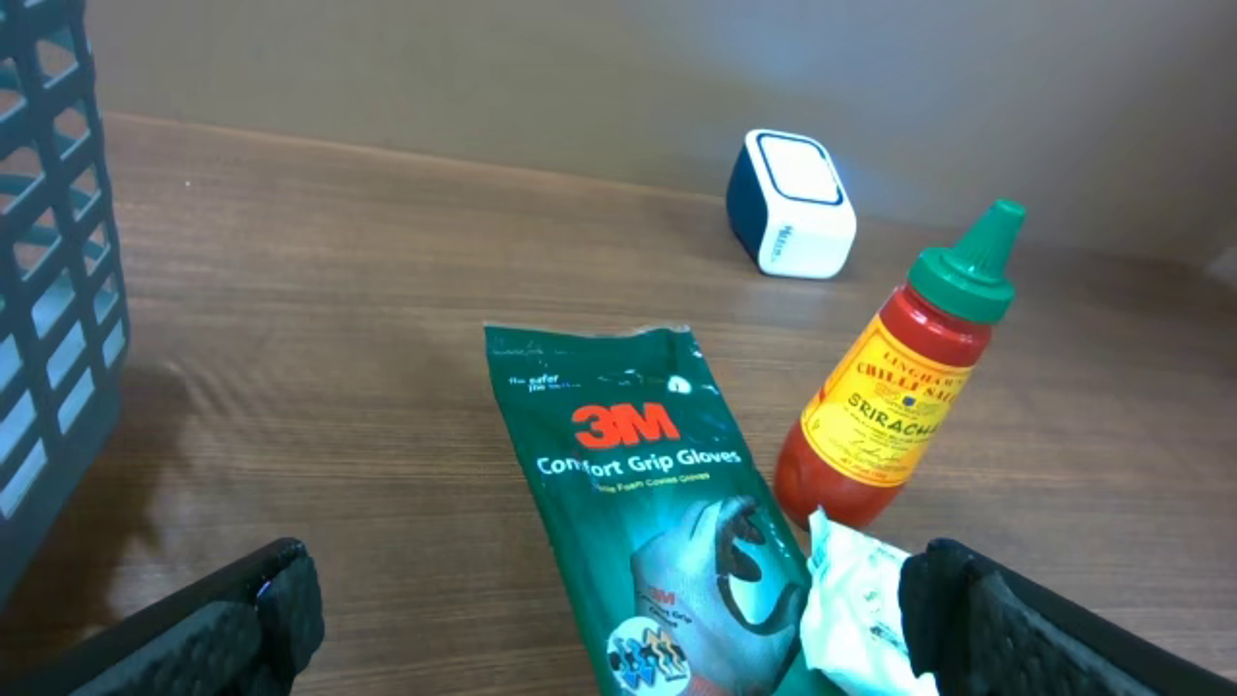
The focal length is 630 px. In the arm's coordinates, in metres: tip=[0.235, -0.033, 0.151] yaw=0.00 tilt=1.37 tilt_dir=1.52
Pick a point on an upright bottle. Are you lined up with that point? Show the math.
Upright bottle: at (880, 395)
Spot straight below the gripper: below the image
Error right in the image: about 0.145 m
Error up in the image: about 0.163 m
Image right, in the arm's axes = (cos(yaw), sin(yaw)) = (cos(0.00), sin(0.00)) = (1.000, 0.000)
Image up, in the arm's axes = (-sin(yaw), cos(yaw)) = (0.000, 1.000)
Move = error right * image right + error up * image up = 0.145 * (1.000, 0.000) + 0.163 * (0.000, 1.000) = (0.145, 0.163) m
New position = tip + move = (0.235, -0.033) + (0.145, 0.163) = (0.380, 0.130) m
Distance to move = sqrt(0.145^2 + 0.163^2) = 0.218 m
Lined up (within 0.02 m)? 0.218 >= 0.02, so no
